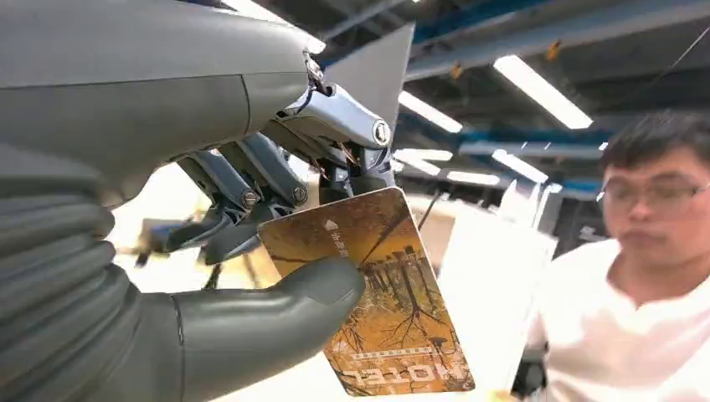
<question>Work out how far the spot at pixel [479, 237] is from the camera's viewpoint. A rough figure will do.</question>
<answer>about 0.48 m</answer>
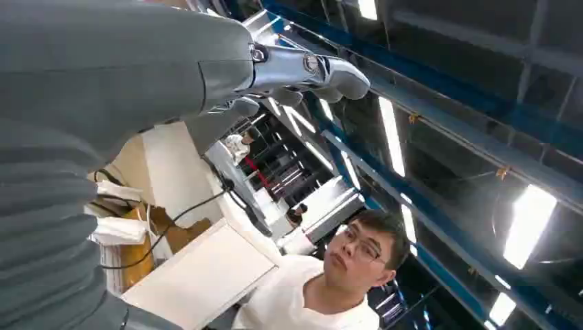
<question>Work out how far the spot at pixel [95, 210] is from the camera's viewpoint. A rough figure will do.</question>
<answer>about 0.63 m</answer>
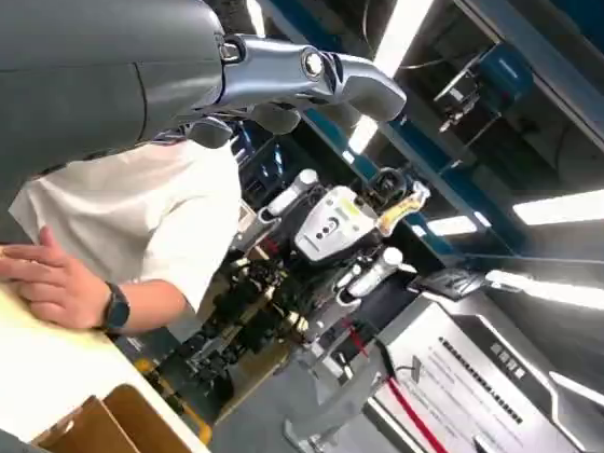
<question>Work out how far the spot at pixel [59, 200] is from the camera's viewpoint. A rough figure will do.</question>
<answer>about 0.92 m</answer>
